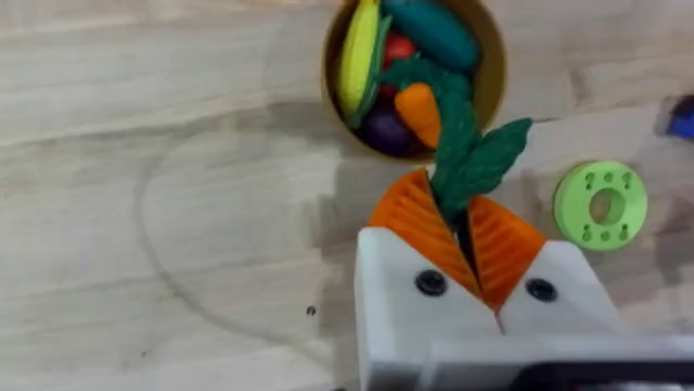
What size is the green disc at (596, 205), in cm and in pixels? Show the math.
Real size: about 10.1 cm
Opposite edges: (554, 205), (646, 205)
Apparent size = 646 - 554 = 92 px
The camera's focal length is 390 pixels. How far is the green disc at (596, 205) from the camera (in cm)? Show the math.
Depth = focal length * real size / apparent size = 390 * 10.1 / 92 = 42.8 cm
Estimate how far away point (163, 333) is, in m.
0.38
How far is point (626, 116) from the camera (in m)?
0.42
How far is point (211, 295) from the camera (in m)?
0.38
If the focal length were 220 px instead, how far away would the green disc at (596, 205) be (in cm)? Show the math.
Depth = focal length * real size / apparent size = 220 * 10.1 / 92 = 24.2 cm
